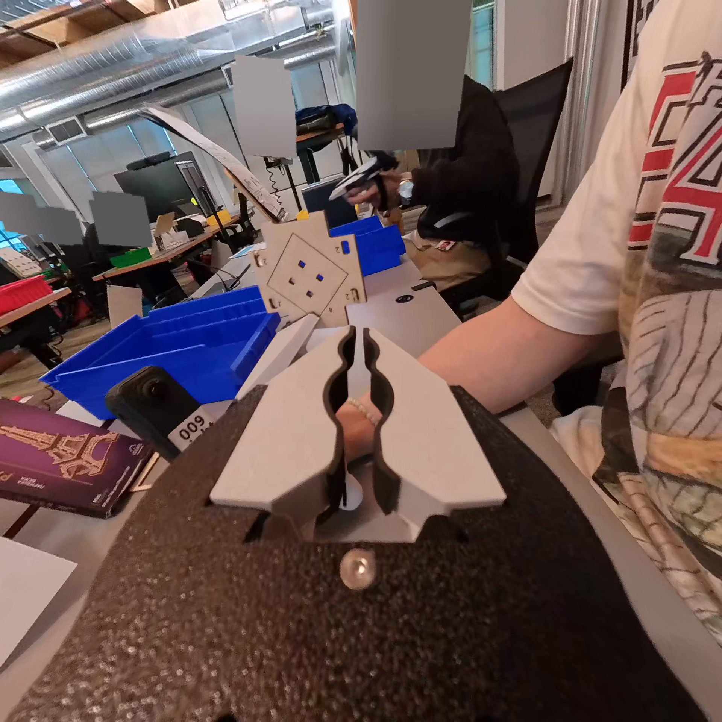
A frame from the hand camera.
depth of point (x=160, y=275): 324.6 centimetres
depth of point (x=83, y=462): 33.7 centimetres
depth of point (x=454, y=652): 4.2 centimetres
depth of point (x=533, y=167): 95.9 centimetres
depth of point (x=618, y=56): 242.2 centimetres
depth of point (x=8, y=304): 156.5 centimetres
